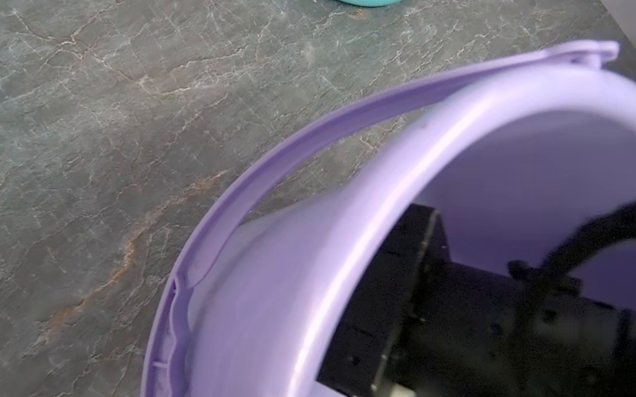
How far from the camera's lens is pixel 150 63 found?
0.338 m

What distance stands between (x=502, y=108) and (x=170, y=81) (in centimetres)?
30.3

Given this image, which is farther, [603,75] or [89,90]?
[89,90]

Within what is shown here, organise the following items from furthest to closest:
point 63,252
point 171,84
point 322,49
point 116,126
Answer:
1. point 322,49
2. point 171,84
3. point 116,126
4. point 63,252

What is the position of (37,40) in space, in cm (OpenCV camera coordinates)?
(-23.3, -12.4, 31.1)

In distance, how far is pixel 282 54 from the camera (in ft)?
1.266

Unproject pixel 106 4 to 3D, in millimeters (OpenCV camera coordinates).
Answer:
(-187, -160, 345)

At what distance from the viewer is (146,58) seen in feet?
1.110

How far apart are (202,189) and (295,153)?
190 mm

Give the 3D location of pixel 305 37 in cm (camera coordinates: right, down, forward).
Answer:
(-1.6, -14.0, 40.3)

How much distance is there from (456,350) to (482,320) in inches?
0.46

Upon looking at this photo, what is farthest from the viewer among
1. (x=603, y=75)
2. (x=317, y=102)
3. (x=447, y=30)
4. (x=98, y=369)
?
(x=447, y=30)

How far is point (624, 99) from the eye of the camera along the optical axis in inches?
4.55

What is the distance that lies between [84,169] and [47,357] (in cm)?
13.3

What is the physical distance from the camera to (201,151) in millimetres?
322

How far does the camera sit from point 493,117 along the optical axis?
3.71 inches

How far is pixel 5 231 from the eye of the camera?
9.75 inches

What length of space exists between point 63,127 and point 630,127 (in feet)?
1.075

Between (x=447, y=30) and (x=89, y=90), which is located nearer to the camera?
(x=89, y=90)

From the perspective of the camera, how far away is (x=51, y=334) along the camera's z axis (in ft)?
0.766

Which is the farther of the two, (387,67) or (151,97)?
(387,67)

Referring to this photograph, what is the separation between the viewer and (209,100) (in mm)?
343

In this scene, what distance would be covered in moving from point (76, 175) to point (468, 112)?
0.285m
